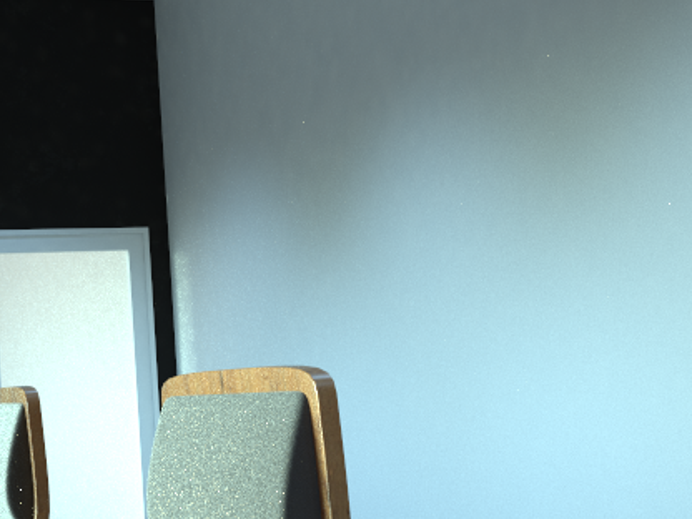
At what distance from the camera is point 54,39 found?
31.5ft

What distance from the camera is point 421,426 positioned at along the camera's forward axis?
6997 mm

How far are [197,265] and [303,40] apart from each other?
2003 millimetres

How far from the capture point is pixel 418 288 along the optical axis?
276 inches

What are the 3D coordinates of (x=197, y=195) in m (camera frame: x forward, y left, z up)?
(9.39, 0.95, 0.41)

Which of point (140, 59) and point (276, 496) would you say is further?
point (140, 59)

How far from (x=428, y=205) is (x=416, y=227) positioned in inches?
5.8

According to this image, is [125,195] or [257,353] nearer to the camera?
[257,353]

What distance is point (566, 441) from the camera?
6.00 metres

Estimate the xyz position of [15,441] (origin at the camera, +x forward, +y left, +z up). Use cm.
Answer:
(201, 46, -25)

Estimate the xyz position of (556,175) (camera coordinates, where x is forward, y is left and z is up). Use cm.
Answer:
(603, -84, 34)

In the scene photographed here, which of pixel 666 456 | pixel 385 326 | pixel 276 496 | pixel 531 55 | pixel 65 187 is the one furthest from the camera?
pixel 65 187

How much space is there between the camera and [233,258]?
8896 millimetres

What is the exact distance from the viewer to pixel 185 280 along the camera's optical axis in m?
9.60

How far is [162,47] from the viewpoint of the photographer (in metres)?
9.86

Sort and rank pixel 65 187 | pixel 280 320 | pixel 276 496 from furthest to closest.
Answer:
1. pixel 65 187
2. pixel 280 320
3. pixel 276 496

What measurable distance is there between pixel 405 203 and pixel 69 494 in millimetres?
3554

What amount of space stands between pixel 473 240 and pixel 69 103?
3971 mm

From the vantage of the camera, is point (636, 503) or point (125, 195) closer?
point (636, 503)

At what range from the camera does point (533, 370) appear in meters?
6.20

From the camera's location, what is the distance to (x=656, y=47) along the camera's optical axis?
548 cm

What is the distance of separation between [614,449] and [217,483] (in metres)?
4.50

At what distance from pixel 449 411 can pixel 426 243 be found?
31.1 inches
